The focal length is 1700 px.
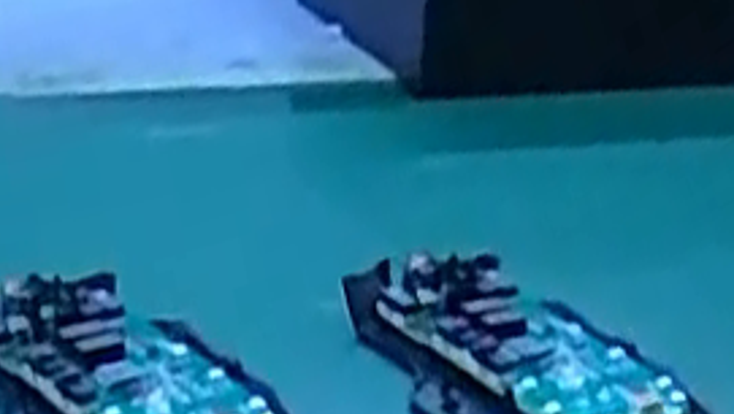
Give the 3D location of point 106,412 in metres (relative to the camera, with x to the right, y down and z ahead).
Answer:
(-0.064, 0.051, 0.417)

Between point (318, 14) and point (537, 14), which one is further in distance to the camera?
point (318, 14)

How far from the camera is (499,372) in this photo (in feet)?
1.481

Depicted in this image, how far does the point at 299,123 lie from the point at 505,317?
0.746ft

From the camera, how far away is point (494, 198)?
2.199 feet

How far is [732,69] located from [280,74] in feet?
0.656

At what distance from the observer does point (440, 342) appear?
469mm

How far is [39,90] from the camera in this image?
68.4cm

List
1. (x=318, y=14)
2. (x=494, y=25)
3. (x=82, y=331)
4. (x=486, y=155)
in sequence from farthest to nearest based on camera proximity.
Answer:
(x=318, y=14), (x=494, y=25), (x=486, y=155), (x=82, y=331)

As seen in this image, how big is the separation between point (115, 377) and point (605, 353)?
0.445ft

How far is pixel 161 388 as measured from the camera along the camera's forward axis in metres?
0.431

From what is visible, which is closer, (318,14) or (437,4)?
(437,4)

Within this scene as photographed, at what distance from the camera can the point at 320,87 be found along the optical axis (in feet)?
2.360

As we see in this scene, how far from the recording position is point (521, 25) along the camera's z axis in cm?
73.1

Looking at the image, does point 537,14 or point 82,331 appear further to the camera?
point 537,14

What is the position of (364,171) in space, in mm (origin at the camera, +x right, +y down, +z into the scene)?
(-1, -14, 664)

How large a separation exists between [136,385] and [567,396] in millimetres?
112

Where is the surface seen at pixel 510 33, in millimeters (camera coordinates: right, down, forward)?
(61, -74, 730)

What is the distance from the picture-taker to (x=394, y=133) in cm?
67.8

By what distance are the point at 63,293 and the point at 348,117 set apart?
0.811 feet

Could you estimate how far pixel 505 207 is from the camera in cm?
67.3

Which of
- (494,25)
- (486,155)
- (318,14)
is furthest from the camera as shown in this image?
(318,14)

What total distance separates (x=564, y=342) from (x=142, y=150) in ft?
0.828
